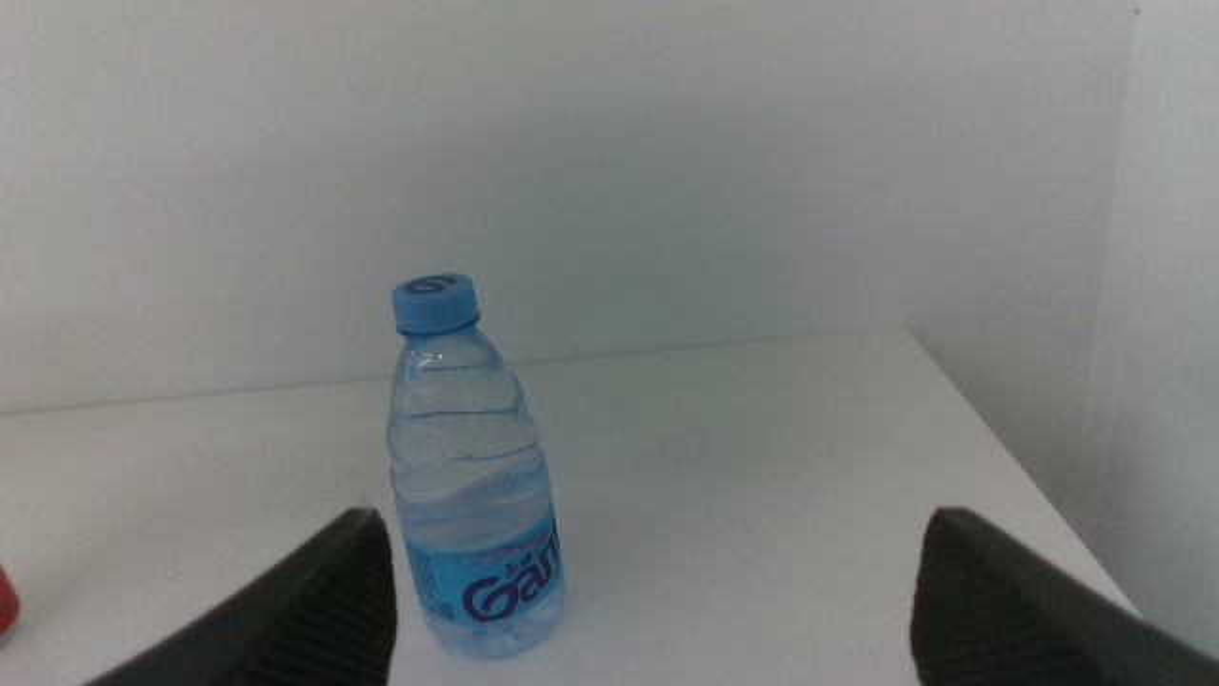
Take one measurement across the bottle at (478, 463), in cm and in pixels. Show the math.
Physical size ~ 6.2 cm
Opposite edges: (393, 480), (541, 451)
Size in the image = sqrt((541 - 393)**2 + (480 - 451)**2) = 151 px
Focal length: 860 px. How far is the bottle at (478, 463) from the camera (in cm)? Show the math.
Depth = focal length * physical size / size in the image = 860 * 6.2 / 151 = 35.3 cm
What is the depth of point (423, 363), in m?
0.34
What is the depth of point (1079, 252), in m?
0.63
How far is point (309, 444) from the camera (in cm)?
58.2
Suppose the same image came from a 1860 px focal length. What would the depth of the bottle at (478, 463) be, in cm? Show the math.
Depth = focal length * physical size / size in the image = 1860 * 6.2 / 151 = 76.4 cm
